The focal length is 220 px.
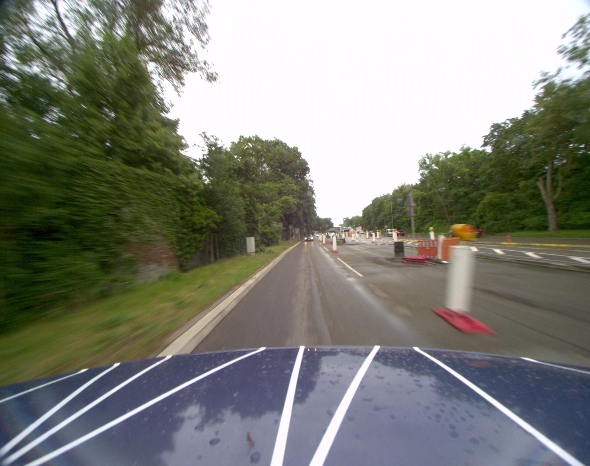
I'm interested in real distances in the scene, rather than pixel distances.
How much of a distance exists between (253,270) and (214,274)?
1.49 m

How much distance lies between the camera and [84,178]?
6.93m

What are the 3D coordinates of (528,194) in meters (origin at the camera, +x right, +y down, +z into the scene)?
(26.55, -4.35, 24.23)

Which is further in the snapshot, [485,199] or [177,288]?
[485,199]

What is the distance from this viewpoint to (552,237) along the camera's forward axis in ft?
65.6

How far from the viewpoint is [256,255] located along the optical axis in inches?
668

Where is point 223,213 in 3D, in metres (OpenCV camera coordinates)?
(-4.28, -1.16, 13.47)

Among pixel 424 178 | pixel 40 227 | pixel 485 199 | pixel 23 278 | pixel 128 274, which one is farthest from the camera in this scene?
pixel 424 178

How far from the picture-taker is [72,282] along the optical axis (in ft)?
18.6

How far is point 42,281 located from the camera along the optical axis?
5.41 meters

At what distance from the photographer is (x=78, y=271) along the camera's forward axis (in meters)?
6.04

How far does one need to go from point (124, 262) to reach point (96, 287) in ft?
5.28

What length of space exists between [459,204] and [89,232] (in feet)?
147

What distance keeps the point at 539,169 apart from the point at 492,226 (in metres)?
7.81

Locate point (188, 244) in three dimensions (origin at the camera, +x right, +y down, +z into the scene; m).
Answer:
(-5.02, 0.58, 10.69)

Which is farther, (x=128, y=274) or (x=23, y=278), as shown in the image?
(x=128, y=274)

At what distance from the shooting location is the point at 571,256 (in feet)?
31.6

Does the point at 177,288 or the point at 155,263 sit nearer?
the point at 177,288

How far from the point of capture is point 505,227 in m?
26.8

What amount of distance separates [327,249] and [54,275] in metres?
18.5

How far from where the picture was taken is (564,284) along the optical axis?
19.5ft

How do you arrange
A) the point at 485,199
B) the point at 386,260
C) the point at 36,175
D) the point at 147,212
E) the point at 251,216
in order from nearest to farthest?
the point at 36,175
the point at 147,212
the point at 386,260
the point at 251,216
the point at 485,199

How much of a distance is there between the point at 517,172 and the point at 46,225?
137 ft
